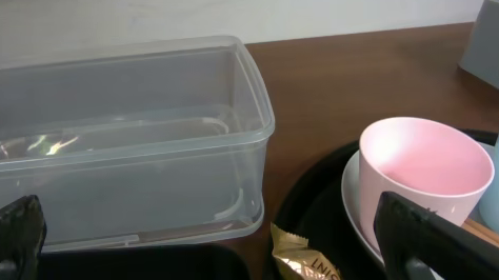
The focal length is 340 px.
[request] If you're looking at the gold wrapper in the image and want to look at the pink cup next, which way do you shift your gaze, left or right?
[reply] right
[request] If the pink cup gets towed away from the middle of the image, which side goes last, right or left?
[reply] left
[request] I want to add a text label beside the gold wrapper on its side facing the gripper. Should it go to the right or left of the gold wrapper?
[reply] left
